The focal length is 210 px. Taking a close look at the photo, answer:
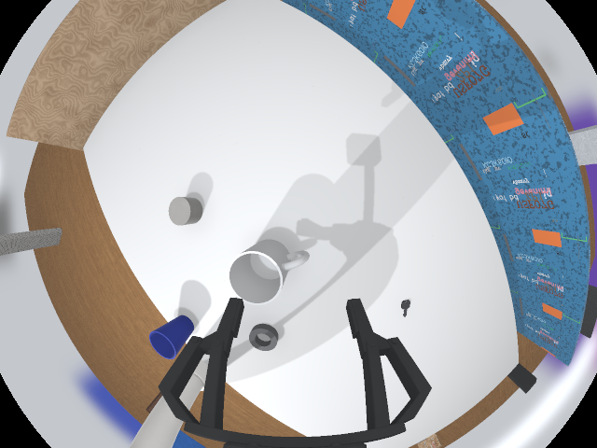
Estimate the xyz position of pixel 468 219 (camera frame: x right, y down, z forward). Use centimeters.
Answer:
(35.4, -0.9, 33.0)

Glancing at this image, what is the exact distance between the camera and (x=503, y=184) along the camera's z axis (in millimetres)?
321

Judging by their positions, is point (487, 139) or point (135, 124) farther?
point (135, 124)

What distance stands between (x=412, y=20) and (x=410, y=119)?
233mm

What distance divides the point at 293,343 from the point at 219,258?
8.78 inches

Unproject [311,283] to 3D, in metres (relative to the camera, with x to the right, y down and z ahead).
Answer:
(0.022, 0.106, 0.359)

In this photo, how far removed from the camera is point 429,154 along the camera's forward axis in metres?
0.33

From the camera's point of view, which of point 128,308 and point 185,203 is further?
point 128,308

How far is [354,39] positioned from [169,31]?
525mm

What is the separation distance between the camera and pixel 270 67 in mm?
334

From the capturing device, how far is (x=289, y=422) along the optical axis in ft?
1.29

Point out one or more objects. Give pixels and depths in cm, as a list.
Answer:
- key (405,306): 34.8 cm
- mug (261,273): 36.0 cm
- cup (173,334): 30.8 cm
- cylinder (185,211): 32.0 cm

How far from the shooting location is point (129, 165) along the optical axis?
369 millimetres

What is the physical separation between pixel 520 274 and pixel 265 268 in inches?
30.51

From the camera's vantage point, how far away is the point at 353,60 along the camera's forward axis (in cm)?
32.2

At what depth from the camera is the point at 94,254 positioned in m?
1.37

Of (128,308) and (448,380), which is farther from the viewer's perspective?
(128,308)

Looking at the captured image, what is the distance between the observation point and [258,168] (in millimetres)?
351
